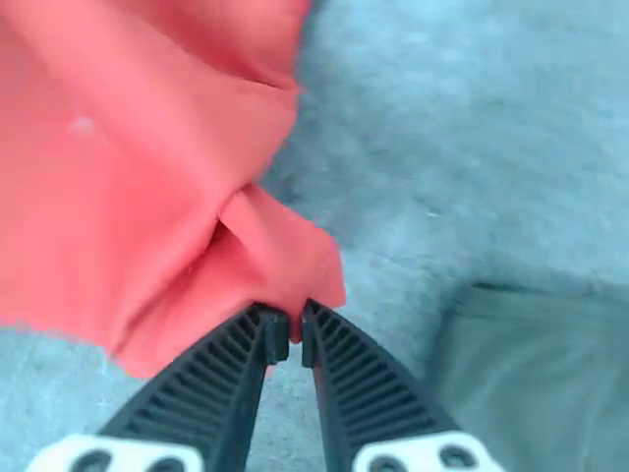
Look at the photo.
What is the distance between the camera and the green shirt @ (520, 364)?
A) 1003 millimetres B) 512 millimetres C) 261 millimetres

C

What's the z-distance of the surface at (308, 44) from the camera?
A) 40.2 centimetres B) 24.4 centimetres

B

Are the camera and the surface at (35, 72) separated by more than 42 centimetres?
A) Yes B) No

B

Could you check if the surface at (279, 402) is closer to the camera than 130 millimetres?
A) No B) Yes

A

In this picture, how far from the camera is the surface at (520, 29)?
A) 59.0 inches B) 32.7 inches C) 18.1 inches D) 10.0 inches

D

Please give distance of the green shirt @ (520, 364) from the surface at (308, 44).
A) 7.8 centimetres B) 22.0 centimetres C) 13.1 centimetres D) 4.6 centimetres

B

